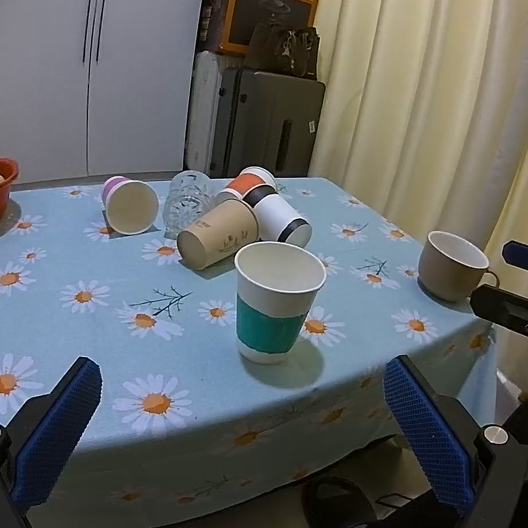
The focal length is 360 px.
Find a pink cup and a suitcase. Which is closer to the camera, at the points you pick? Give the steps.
Pink cup: at (128, 205), depth ≈ 45.3 cm
Suitcase: at (272, 122), depth ≈ 132.9 cm
Compare the depths: 45.3 < 132.9
Closer to the camera: pink cup
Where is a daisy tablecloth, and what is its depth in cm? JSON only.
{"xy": [71, 338], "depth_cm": 29.7}
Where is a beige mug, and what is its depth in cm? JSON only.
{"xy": [451, 264], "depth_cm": 40.2}
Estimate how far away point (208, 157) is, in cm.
162.0
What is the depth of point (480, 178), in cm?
82.1
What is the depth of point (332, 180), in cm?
142.7
